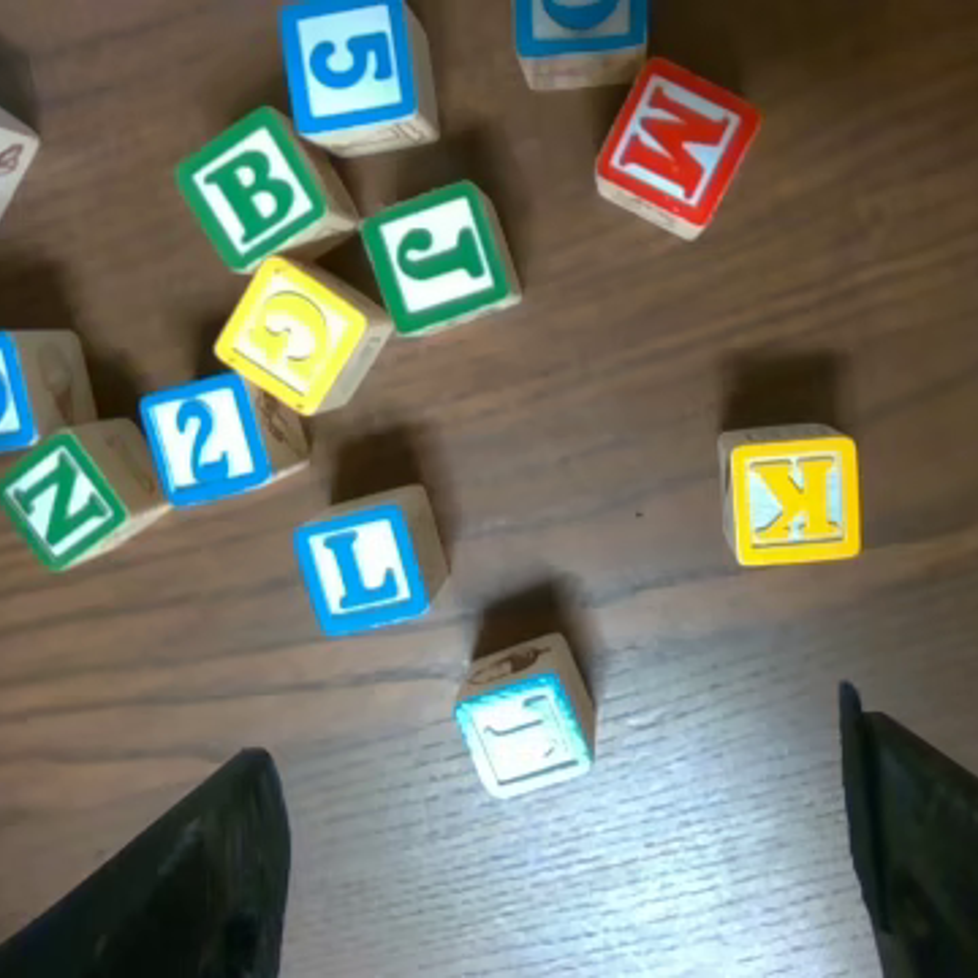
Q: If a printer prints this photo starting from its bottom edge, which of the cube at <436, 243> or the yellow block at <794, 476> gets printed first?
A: the yellow block
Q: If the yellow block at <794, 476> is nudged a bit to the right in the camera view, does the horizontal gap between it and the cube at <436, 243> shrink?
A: no
